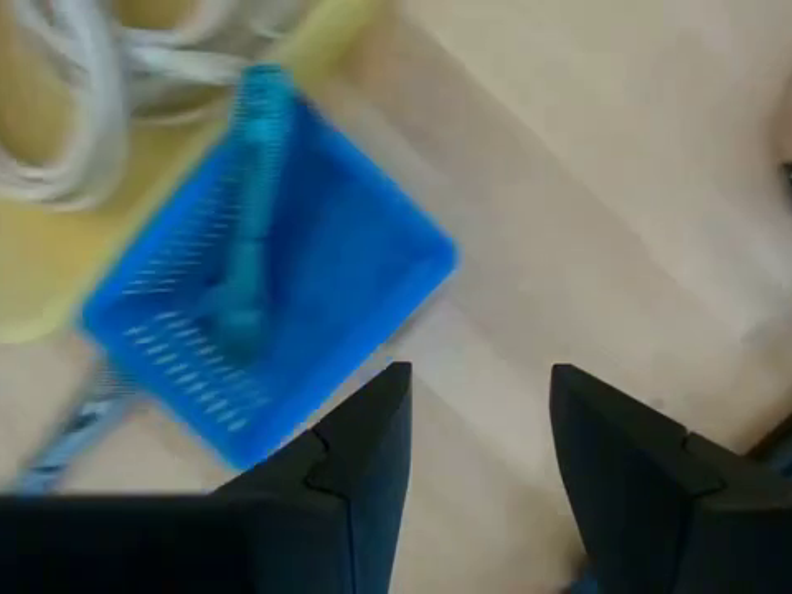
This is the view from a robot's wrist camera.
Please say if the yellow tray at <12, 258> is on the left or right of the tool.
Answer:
It's left for the yellow tray at <12, 258>.
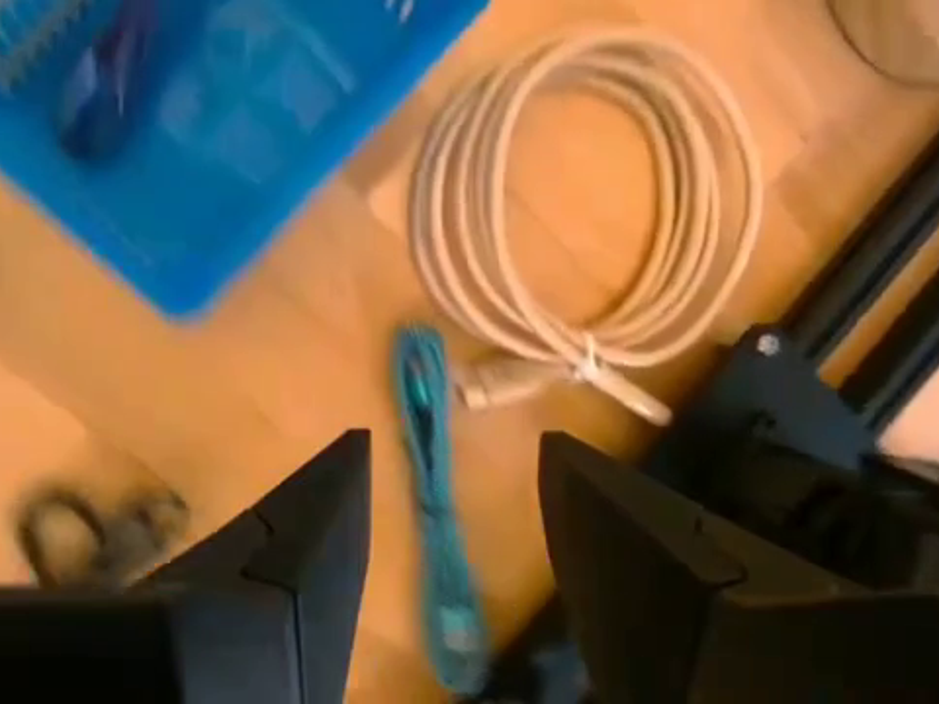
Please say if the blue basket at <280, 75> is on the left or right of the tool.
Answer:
It's left for the blue basket at <280, 75>.
